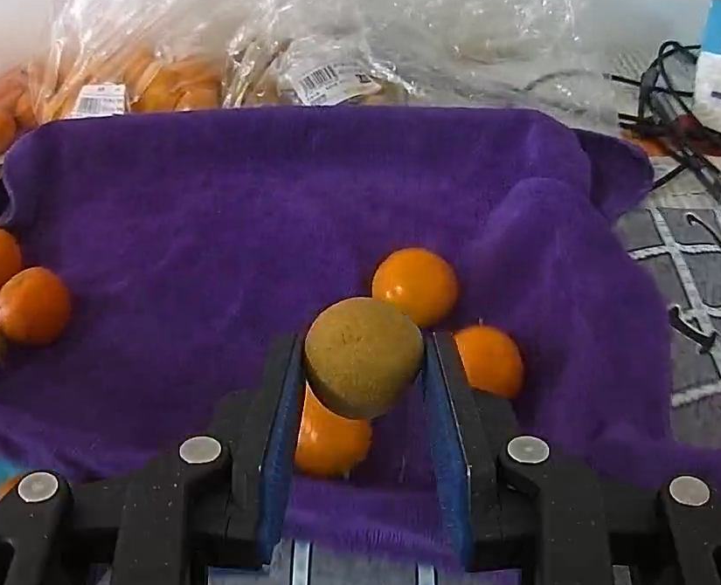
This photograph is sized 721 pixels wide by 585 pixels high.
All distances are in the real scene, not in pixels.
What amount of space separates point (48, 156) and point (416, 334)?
0.304 meters

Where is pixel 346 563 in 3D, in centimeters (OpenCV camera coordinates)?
(-0.5, 9.5, 17.0)

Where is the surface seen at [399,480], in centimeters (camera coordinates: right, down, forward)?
(1.4, 6.7, 18.2)

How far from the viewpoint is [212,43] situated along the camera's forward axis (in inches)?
13.93

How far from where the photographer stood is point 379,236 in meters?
0.259

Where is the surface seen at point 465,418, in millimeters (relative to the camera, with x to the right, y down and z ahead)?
(18, 22, 90)

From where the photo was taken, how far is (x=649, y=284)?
211mm

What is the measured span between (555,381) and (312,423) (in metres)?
0.084

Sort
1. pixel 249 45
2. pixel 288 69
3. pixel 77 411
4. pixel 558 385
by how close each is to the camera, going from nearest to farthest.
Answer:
pixel 558 385
pixel 77 411
pixel 288 69
pixel 249 45

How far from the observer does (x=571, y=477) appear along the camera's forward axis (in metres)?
0.074

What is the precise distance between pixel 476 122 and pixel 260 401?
0.217 meters

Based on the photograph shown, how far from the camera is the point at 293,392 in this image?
10.1 cm

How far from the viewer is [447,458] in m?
0.087

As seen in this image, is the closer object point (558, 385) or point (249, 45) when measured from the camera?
point (558, 385)

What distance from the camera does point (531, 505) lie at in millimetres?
73

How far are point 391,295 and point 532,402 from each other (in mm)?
69

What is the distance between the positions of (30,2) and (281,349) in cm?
47.7

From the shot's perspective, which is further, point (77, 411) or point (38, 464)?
point (77, 411)

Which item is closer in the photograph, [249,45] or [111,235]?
[111,235]

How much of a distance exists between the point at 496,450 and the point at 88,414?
0.189 metres

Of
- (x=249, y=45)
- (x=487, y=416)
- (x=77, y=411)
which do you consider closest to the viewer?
(x=487, y=416)

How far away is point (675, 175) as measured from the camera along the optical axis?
0.878 ft

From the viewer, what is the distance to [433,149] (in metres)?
0.276
